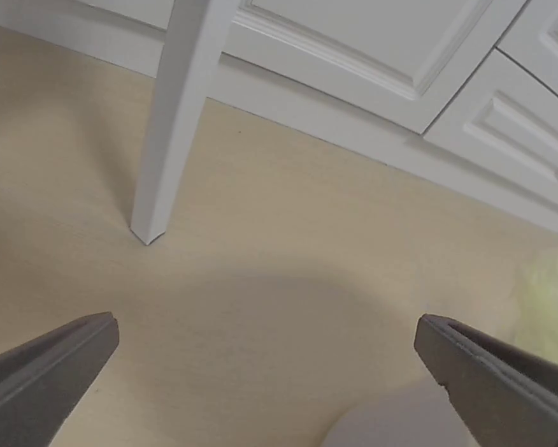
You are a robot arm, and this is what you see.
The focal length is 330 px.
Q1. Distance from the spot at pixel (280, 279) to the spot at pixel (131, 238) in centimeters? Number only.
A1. 15.3

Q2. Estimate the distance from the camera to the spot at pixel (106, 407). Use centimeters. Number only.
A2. 21.3

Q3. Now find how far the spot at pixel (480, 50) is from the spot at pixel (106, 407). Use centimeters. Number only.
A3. 57.0

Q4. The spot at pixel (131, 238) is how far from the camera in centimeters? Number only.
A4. 29.6

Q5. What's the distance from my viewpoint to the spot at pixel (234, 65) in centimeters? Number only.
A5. 41.7

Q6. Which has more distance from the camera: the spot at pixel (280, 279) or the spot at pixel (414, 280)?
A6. spot at pixel (414, 280)

